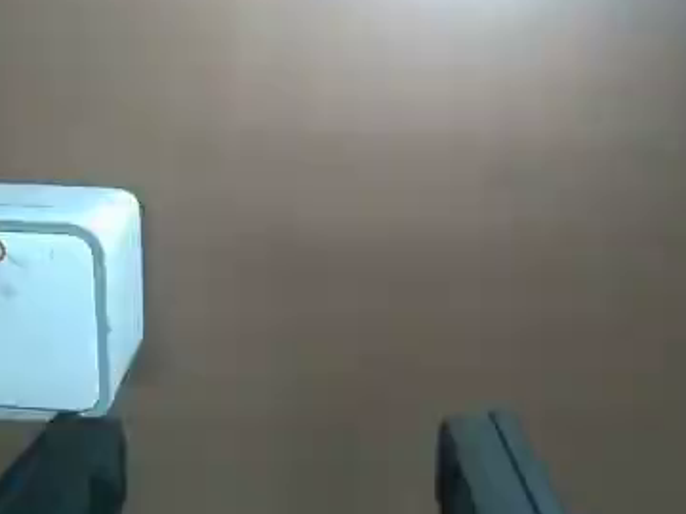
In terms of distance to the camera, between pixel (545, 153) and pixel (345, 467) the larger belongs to pixel (345, 467).
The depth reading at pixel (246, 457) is 683 mm.
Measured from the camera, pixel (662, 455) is 685 mm away.
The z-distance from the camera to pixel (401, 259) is 618 mm.
